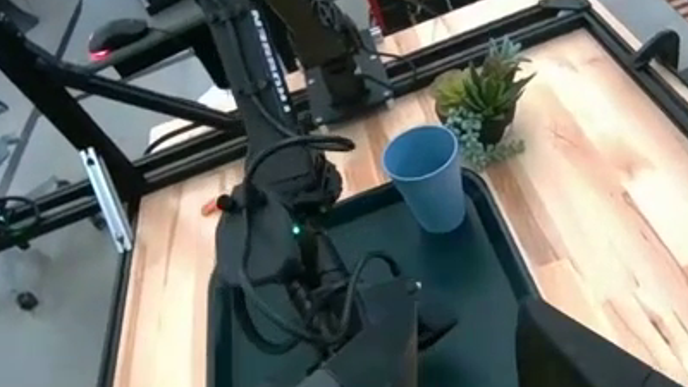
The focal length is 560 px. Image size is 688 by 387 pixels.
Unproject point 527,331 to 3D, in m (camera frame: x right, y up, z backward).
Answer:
(0.031, -0.023, -0.090)

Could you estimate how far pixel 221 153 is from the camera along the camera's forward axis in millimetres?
899

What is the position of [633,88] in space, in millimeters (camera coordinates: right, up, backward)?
(375, 137, -690)

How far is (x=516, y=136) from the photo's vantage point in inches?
27.82

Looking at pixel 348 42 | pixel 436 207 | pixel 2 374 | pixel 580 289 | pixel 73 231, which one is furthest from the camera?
pixel 73 231

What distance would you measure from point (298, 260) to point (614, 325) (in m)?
0.31

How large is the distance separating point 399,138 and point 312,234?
222 millimetres

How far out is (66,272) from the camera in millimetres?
2163

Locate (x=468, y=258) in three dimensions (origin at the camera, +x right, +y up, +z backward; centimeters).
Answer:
(13.9, -7.2, -60.4)

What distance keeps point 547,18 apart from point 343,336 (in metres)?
0.65

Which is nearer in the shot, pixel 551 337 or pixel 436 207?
pixel 551 337

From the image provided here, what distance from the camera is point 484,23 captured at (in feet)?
2.96

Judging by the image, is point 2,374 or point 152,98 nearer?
point 152,98

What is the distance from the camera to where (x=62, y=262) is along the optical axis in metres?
2.22

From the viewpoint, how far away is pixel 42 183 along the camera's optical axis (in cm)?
260.0

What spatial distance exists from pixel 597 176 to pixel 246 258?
0.42 metres

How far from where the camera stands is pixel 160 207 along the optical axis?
2.862ft

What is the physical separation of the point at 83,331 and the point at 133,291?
1332 mm

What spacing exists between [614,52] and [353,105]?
14.96 inches

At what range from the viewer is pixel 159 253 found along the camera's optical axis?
80.0cm

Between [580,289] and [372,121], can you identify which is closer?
[580,289]

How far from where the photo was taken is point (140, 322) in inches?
28.34

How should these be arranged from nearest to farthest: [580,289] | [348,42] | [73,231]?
1. [580,289]
2. [348,42]
3. [73,231]
